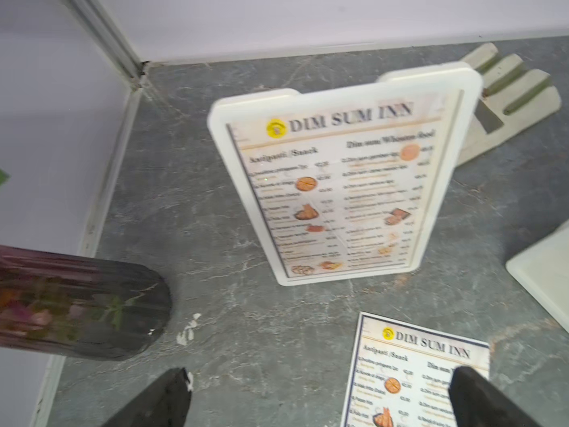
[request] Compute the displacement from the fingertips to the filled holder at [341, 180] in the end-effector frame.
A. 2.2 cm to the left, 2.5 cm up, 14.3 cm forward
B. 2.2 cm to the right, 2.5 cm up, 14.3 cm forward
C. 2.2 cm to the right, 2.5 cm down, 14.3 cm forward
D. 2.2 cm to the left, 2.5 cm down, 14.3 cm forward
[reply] B. 2.2 cm to the right, 2.5 cm up, 14.3 cm forward
